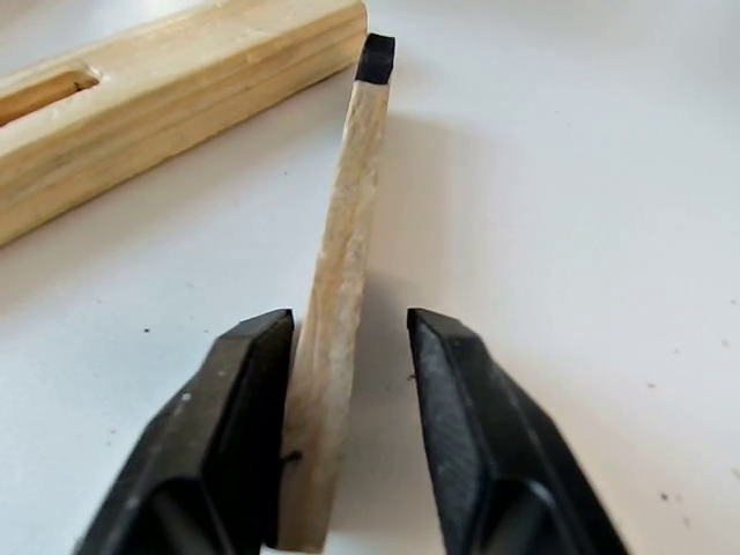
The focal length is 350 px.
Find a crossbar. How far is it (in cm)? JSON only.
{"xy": [359, 174], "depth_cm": 10.0}
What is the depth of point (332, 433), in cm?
6.9
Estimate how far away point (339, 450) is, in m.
0.068
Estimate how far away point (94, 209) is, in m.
0.122
